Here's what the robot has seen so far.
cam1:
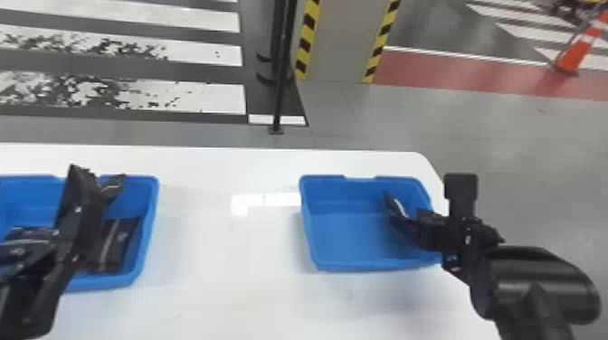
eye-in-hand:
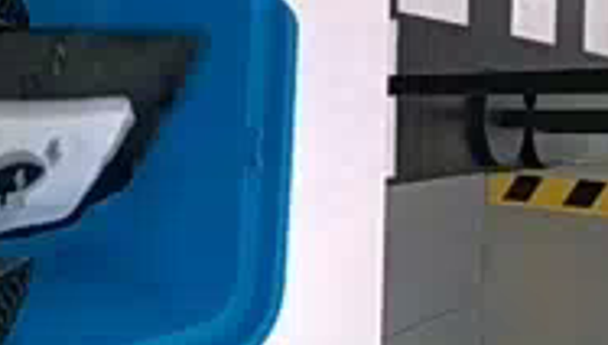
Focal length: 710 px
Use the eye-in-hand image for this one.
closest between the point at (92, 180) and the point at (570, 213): point at (92, 180)
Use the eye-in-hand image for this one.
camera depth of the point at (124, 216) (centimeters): 26.5
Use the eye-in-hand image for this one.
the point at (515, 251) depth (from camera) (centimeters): 227.8
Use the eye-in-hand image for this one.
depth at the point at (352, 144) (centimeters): 40.4
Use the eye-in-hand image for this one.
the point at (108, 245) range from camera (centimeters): 26.8
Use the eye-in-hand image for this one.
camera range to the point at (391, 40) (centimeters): 182.8
